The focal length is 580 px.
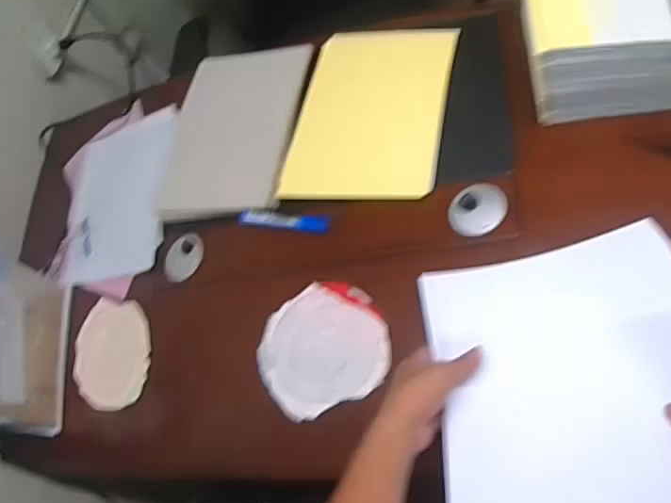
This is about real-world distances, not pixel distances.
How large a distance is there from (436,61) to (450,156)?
0.169m

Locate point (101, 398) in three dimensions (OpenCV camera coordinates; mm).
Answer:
(-370, 210, 813)

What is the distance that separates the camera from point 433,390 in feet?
1.747

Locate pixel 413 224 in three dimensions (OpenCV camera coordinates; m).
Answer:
(0.099, -0.034, 0.732)

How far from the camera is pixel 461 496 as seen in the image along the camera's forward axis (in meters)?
0.508

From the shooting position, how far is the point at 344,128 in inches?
31.88

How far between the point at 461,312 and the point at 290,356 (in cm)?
22.7

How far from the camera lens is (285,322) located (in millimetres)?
732

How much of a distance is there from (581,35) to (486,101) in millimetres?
204

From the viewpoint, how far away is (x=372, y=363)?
66.5cm

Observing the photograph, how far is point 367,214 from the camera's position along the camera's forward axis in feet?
2.478

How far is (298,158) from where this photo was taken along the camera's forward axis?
0.820 meters

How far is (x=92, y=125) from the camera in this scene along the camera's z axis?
107.6 centimetres

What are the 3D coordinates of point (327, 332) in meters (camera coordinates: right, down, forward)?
(-0.012, 0.096, 0.697)

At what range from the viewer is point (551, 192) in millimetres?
662
